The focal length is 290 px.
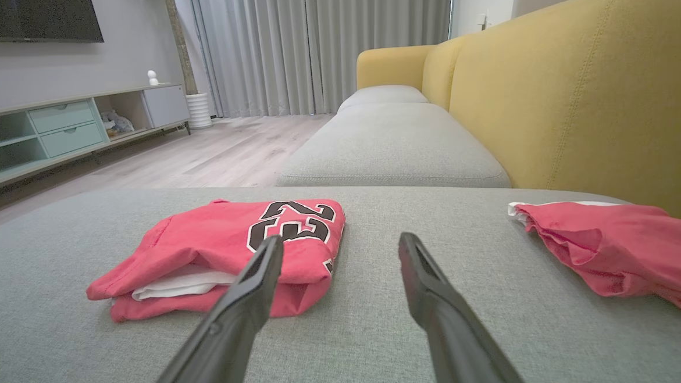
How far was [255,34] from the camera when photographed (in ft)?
11.67

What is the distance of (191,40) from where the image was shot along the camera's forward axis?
3517mm

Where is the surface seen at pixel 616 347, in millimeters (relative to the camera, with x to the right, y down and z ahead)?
(192, 108, 182)

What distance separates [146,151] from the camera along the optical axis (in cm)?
243.4

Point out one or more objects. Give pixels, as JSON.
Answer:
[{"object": "garment", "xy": [227, 250]}]

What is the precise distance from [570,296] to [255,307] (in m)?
0.26

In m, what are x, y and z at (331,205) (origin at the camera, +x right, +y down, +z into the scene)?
(-0.010, 0.016, 0.317)

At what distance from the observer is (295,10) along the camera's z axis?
340.6 centimetres

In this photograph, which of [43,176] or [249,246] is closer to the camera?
[249,246]

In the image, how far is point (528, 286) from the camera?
236mm

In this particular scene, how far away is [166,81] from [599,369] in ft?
12.39

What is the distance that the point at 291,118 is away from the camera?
354.9cm

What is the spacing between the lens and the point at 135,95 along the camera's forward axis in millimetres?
2418

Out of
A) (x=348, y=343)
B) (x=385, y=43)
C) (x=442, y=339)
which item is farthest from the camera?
(x=385, y=43)

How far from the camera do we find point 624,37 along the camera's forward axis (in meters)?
0.45

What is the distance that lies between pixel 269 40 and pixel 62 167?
2497mm

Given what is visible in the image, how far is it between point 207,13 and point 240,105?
1083 millimetres

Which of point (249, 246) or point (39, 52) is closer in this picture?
point (249, 246)
